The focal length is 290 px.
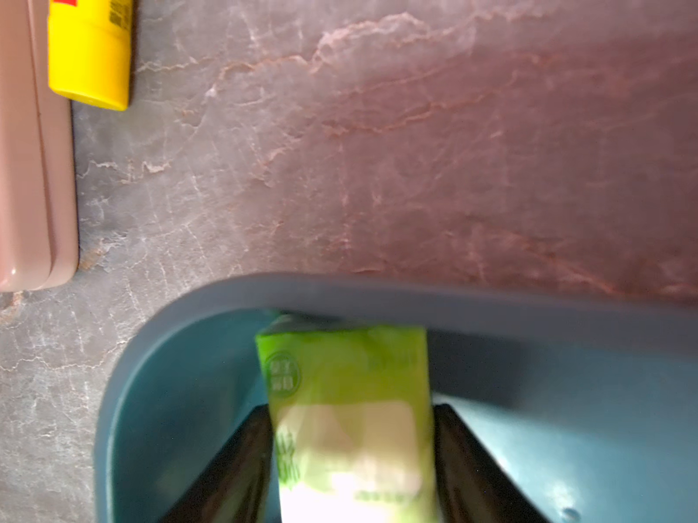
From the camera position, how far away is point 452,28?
0.096 m

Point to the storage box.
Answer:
(569,313)

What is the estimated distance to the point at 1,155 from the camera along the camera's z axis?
0.395 feet

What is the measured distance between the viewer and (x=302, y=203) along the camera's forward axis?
11.8 centimetres

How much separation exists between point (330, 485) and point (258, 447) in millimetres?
24

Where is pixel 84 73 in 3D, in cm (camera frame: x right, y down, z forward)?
(-10.4, -6.9, 11.3)

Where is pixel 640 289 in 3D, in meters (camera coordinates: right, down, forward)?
(0.089, 0.008, 0.090)

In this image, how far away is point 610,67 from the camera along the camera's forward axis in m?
0.086

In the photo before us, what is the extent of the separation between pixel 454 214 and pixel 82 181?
180 millimetres

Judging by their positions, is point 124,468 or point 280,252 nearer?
point 124,468

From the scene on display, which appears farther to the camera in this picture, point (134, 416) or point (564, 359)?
point (564, 359)

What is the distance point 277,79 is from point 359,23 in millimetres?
36

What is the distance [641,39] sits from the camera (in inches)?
3.29

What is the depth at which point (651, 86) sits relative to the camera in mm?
84

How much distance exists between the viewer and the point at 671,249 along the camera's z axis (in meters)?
0.087

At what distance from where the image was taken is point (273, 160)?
0.389ft
